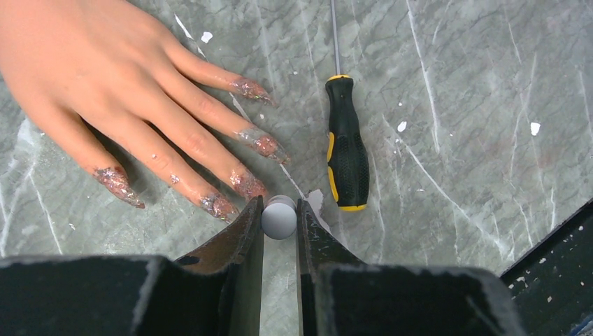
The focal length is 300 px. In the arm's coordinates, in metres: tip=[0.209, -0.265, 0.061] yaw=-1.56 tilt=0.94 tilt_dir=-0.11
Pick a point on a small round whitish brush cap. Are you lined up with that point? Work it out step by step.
Small round whitish brush cap: at (279, 218)
Where the gripper would land if it went straight down: (283, 205)
Error right in the picture ~ -0.005 m
Error up in the picture ~ -0.004 m
Picture right, in the arm's axes = (cos(yaw), sin(yaw)) = (cos(-1.56), sin(-1.56)) = (0.011, -1.000)
Picture up, in the arm's axes = (-sin(yaw), cos(yaw)) = (1.000, 0.011)
Move = error right * picture right + error up * picture up = -0.005 * (0.011, -1.000) + (-0.004) * (1.000, 0.011) = (-0.004, 0.005) m
Goal = tip + move = (0.209, -0.265) + (-0.004, 0.005) = (0.205, -0.260) m
Length of the move = sqrt((-0.004)**2 + 0.005**2) = 0.006 m
Lined up (within 0.02 m)? 0.006 < 0.02, so yes
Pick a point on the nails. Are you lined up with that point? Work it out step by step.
Nails: at (264, 144)
Where the gripper would land if it went straight down: (283, 205)
Error right in the picture ~ -0.009 m
Error up in the picture ~ 0.033 m
Picture right, in the arm's axes = (cos(yaw), sin(yaw)) = (cos(-1.56), sin(-1.56)) = (0.011, -1.000)
Picture up, in the arm's axes = (-sin(yaw), cos(yaw)) = (1.000, 0.011)
Move = error right * picture right + error up * picture up = -0.009 * (0.011, -1.000) + 0.033 * (1.000, 0.011) = (0.033, 0.009) m
Goal = tip + move = (0.209, -0.265) + (0.033, 0.009) = (0.242, -0.256) m
Length of the move = sqrt(0.033**2 + 0.009**2) = 0.034 m
Lined up (within 0.02 m)? 0.034 >= 0.02, so no
